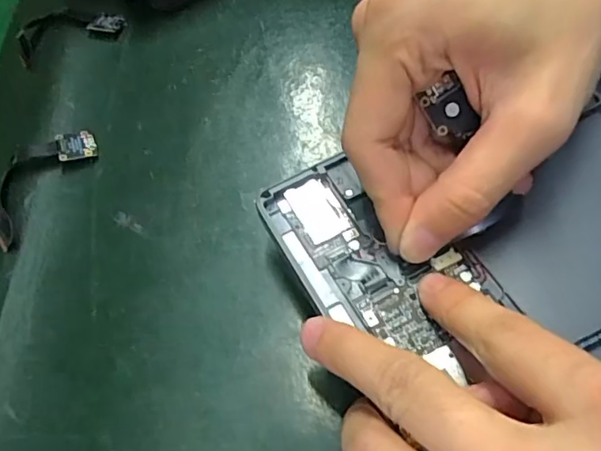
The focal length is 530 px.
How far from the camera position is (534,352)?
0.451ft

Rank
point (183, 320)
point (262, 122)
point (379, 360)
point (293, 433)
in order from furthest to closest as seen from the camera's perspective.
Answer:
point (262, 122) > point (183, 320) > point (293, 433) > point (379, 360)

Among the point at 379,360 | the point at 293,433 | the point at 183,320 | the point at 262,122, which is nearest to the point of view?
the point at 379,360

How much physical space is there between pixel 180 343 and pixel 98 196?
0.09 meters

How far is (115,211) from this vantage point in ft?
0.84

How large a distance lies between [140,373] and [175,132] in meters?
0.13

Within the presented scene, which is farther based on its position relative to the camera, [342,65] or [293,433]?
[342,65]

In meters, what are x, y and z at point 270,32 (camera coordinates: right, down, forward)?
(-0.018, -0.114, 0.311)

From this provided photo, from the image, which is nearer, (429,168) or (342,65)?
(429,168)

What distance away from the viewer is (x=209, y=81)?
296 mm

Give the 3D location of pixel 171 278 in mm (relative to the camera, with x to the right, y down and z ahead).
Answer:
(-59, 24, 237)

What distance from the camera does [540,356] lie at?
13.6cm

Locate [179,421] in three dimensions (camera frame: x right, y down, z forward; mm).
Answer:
(-48, 77, 205)

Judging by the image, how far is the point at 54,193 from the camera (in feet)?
0.86

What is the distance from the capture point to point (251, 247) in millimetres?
241

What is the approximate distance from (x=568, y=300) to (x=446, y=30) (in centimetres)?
11.5

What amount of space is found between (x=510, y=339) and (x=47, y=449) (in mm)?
175

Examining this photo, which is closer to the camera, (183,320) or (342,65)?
(183,320)

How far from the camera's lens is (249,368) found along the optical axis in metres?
0.21

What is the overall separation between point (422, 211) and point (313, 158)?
90 mm

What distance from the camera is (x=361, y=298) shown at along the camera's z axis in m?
0.20

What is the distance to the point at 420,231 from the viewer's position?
191 millimetres

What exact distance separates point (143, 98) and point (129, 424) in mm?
176
